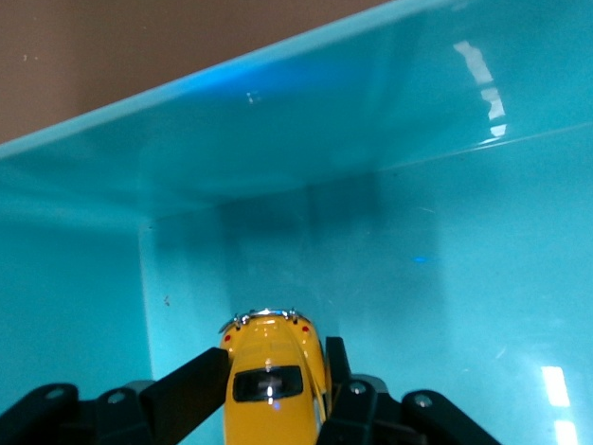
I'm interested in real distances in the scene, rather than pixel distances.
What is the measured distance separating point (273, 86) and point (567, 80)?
0.105m

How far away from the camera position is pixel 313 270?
0.607ft

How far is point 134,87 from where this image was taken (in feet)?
0.751

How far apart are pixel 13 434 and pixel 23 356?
8.4 cm

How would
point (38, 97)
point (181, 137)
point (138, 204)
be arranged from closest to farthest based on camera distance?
point (181, 137) → point (138, 204) → point (38, 97)

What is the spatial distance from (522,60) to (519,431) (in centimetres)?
14.6

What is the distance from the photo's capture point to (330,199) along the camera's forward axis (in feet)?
0.606

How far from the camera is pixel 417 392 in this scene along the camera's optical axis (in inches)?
4.31

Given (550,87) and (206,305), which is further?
(206,305)

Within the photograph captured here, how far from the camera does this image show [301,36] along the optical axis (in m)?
0.095

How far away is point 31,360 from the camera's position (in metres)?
0.160

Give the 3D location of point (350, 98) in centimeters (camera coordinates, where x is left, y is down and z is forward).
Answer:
(-1.8, -4.1, 12.1)

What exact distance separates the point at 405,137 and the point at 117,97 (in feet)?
0.603

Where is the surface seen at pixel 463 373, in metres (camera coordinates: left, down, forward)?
(-0.073, 0.066, 0.159)

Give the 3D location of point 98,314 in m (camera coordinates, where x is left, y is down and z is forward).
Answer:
(0.105, 0.049, 0.194)

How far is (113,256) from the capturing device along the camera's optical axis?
210 mm

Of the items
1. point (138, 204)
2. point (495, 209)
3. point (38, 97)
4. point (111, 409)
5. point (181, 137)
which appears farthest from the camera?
point (38, 97)

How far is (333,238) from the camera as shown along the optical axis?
0.182 meters

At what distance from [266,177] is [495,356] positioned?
12.9 centimetres

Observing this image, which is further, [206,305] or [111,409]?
[206,305]

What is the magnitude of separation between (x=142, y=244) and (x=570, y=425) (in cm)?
23.0

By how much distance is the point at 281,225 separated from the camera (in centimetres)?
19.3

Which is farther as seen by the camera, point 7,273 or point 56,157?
point 7,273
